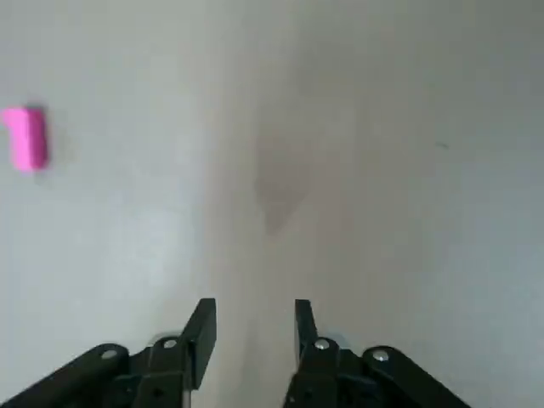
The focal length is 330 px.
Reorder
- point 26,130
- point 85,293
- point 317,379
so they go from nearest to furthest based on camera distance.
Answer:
point 317,379, point 26,130, point 85,293

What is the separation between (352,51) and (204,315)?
0.16 m

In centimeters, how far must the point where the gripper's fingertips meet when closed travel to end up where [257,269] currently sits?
6.6

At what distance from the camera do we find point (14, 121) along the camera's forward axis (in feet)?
0.64

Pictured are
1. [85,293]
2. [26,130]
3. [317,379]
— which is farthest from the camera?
[85,293]

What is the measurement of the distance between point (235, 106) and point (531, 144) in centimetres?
18.1

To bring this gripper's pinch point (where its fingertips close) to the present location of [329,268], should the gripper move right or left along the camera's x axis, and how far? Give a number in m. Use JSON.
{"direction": "right", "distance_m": 0.045}

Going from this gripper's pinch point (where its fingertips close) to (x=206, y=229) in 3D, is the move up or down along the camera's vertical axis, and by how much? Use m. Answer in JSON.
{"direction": "up", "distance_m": 0.037}

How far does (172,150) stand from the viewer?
206 mm

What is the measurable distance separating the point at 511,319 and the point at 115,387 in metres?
0.25

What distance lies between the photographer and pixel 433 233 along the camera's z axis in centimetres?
21.2

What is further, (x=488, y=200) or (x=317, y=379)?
(x=488, y=200)

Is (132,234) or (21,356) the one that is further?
(21,356)

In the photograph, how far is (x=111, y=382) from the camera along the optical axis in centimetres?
9.8

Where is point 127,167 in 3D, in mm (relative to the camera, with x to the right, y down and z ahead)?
(-93, -26, 210)

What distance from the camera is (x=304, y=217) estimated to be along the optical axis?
21.3 cm

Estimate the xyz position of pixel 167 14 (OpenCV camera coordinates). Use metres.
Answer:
(-0.061, -0.112, 0.189)

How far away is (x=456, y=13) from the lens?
18.3cm

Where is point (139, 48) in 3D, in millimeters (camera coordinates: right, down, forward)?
(-79, -95, 193)

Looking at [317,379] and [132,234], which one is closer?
[317,379]

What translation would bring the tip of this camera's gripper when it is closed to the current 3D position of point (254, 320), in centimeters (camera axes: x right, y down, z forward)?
(-0.5, 2.8, 7.4)

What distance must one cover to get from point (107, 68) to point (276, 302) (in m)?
0.18

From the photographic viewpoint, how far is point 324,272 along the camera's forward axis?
0.723 ft

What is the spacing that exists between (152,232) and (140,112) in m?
0.08

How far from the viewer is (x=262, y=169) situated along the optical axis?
0.21 meters

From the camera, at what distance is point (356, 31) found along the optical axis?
0.613 feet

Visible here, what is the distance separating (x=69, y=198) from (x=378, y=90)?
0.680 ft
